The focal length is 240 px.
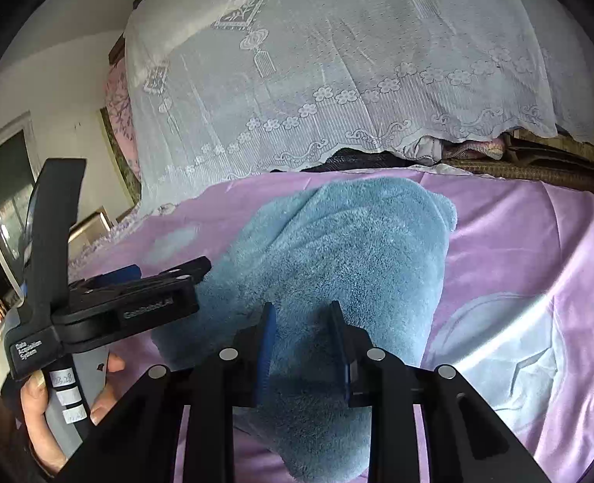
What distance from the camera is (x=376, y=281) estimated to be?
113mm

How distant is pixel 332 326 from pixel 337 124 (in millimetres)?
580

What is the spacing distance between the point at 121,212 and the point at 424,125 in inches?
71.34

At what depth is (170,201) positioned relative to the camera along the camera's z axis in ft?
2.844

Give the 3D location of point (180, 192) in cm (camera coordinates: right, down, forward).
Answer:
(-45.8, -19.6, 84.4)

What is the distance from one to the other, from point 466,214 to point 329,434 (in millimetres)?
335

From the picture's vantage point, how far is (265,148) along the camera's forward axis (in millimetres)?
687

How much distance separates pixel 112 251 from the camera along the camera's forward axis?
1.976 feet

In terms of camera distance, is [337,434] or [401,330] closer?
[337,434]

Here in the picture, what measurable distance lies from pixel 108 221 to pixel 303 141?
1465 millimetres

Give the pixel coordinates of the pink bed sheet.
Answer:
(525, 257)

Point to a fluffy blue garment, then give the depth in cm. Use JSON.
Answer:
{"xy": [339, 265], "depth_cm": 12.3}

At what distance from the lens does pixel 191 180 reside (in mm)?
821

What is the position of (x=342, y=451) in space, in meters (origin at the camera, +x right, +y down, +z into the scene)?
(0.018, 0.084, 0.066)

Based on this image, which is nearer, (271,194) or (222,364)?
(222,364)

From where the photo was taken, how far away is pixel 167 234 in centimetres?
54.0

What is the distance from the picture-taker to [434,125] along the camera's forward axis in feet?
1.385

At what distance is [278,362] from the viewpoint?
0.100 metres

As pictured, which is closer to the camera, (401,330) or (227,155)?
(401,330)
